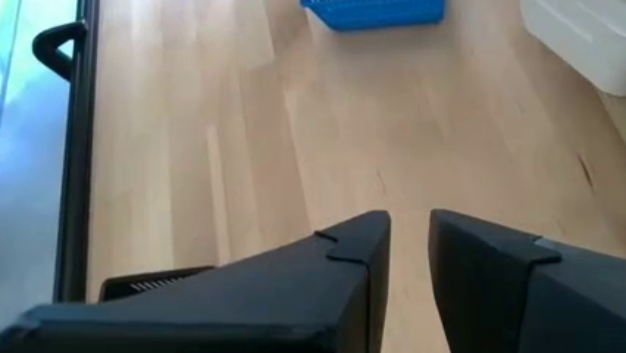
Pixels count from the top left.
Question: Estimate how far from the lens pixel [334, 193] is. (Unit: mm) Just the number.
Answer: 447

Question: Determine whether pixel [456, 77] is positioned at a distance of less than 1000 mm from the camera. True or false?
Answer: true

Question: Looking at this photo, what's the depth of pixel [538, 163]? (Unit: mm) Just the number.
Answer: 387

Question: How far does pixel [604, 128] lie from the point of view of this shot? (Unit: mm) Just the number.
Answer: 378

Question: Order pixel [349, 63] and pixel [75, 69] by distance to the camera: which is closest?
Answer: pixel [349, 63]

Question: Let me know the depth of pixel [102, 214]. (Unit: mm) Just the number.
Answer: 536

